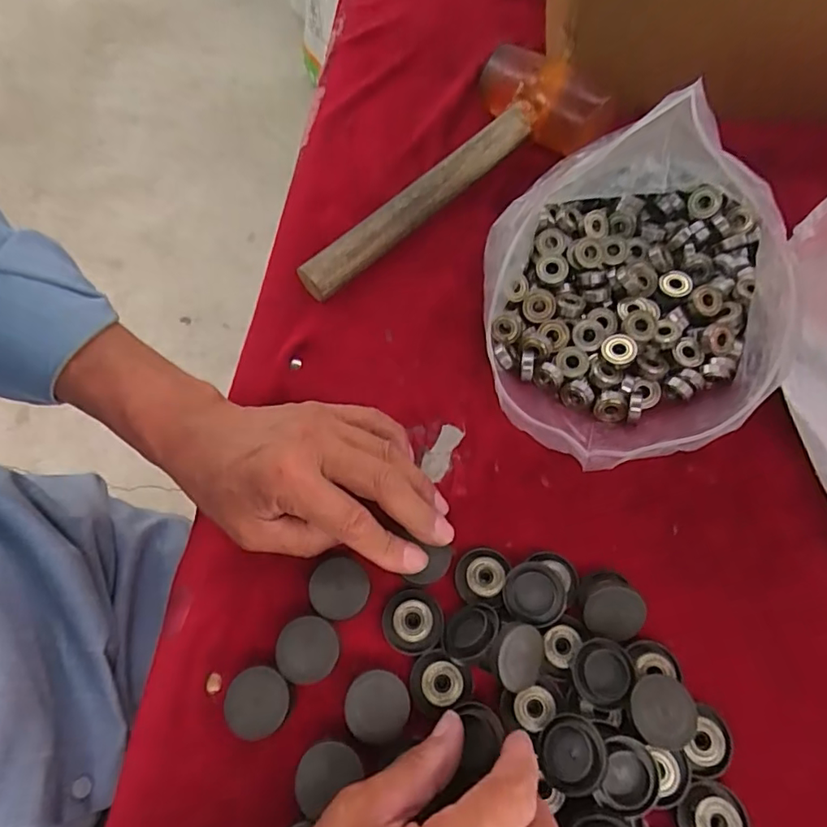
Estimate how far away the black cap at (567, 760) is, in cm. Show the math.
Edge pixels: (571, 713), (571, 797)
True size ≈ 4.0 cm
Size in the image = 797 - 713 = 84 px
Focal length ≈ 550 px
Distance from the camera = focal length · true size / size in the image = 550 · 4.0 / 84 = 26.2 cm
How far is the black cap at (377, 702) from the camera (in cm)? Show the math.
Edge pixels: (378, 669), (378, 745)
True size ≈ 3.8 cm
Size in the image = 745 - 669 = 76 px
Distance from the camera = focal length · true size / size in the image = 550 · 3.8 / 76 = 27.5 cm
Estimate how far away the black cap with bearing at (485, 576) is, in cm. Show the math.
Edge pixels: (481, 547), (481, 602)
True size ≈ 3.1 cm
Size in the image = 602 - 547 = 55 px
Distance from the camera = focal length · true size / size in the image = 550 · 3.1 / 55 = 31.0 cm
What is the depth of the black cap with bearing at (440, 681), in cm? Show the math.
Edge pixels: (435, 650), (435, 719)
True size ≈ 3.6 cm
Size in the image = 719 - 650 = 69 px
Distance from the camera = focal length · true size / size in the image = 550 · 3.6 / 69 = 28.7 cm
